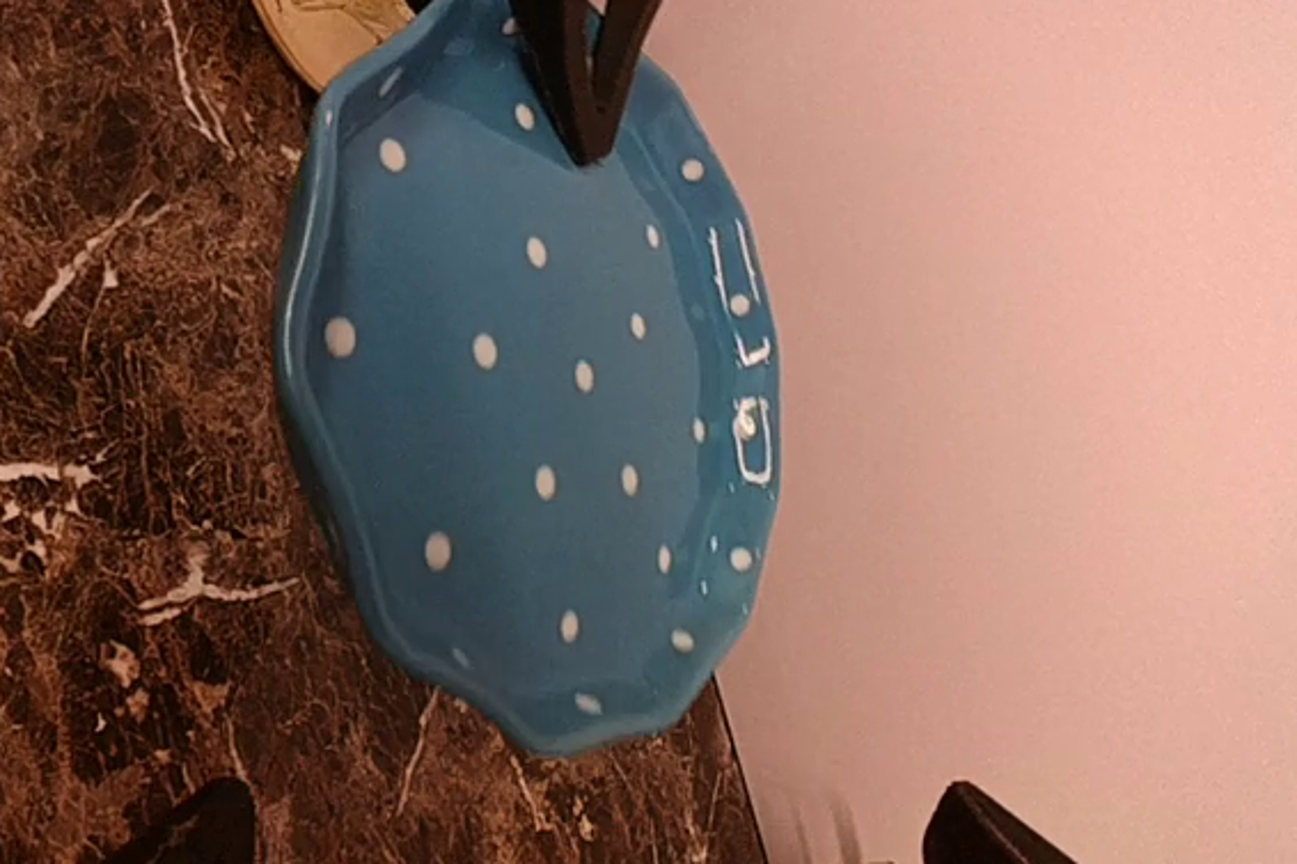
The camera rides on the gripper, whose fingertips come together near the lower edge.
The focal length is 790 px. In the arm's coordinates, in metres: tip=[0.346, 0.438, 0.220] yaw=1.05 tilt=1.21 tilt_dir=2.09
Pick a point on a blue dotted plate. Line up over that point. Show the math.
Blue dotted plate: at (528, 379)
Spot straight below the gripper: (85, 782)
Offset right in the picture ≈ 0.033 m
Offset up in the picture ≈ 0.104 m
Picture right, in the arm's axes = (cos(yaw), sin(yaw)) = (cos(1.05), sin(1.05)) = (0.498, 0.867)
Picture up, in the arm's axes = (-sin(yaw), cos(yaw)) = (-0.867, 0.498)
Move = offset right * picture right + offset up * picture up = 0.033 * (0.498, 0.867) + 0.104 * (-0.867, 0.498) = (-0.074, 0.080) m
New position = tip + move = (0.346, 0.438) + (-0.074, 0.080) = (0.272, 0.518) m
Distance to move = sqrt((-0.074)^2 + 0.080^2) = 0.109 m
Already lined up (within 0.02 m)? 0.109 >= 0.02, so no
